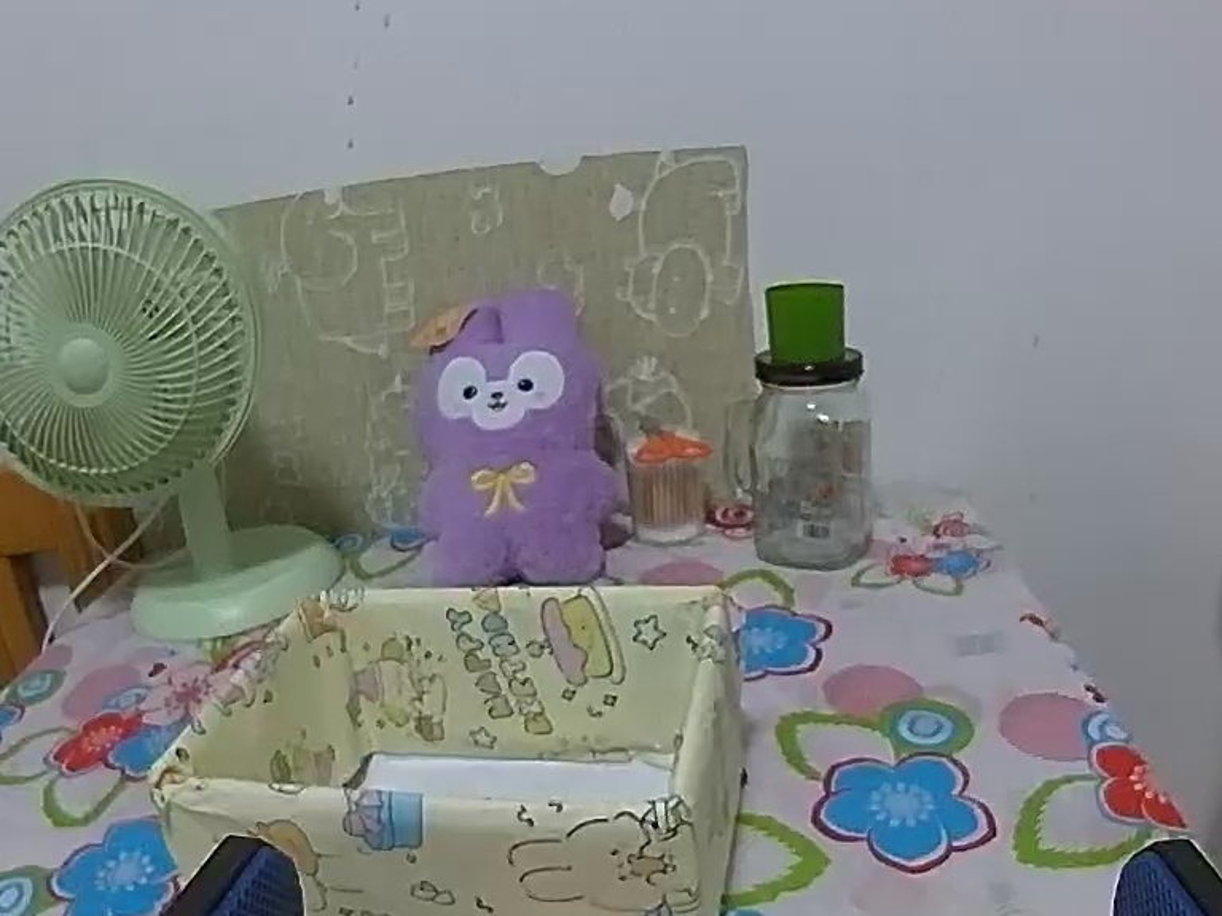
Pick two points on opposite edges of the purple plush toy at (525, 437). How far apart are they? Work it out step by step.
Real size ≈ 12.7 cm
Opposite edges: (419, 442), (597, 434)
Size in pixels = √((597 - 419)² + (442 - 434)²) = 178 px
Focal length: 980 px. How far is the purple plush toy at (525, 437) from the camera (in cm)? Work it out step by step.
Distance from the camera = focal length · real size / size in pixels = 980 · 12.7 / 178 = 69.9 cm
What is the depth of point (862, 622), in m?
0.591
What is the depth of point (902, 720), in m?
0.487
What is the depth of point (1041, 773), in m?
0.438
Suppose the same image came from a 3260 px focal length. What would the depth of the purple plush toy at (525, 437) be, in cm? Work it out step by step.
Distance from the camera = focal length · real size / size in pixels = 3260 · 12.7 / 178 = 232.6 cm
